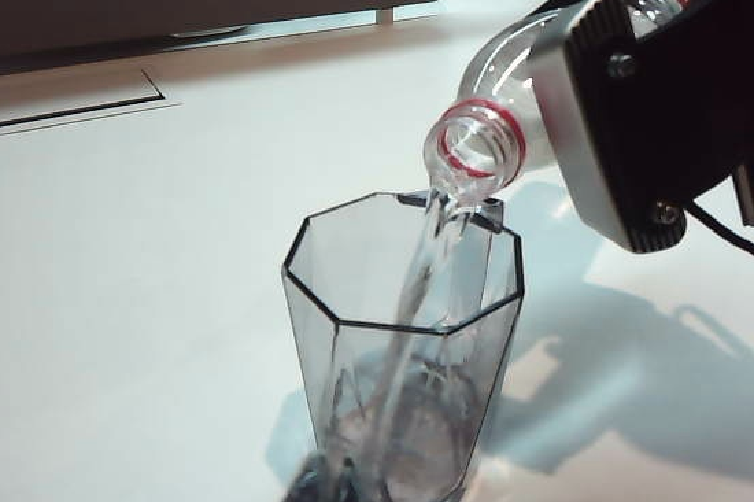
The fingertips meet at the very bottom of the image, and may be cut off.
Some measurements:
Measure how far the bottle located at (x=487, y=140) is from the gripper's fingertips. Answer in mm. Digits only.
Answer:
142
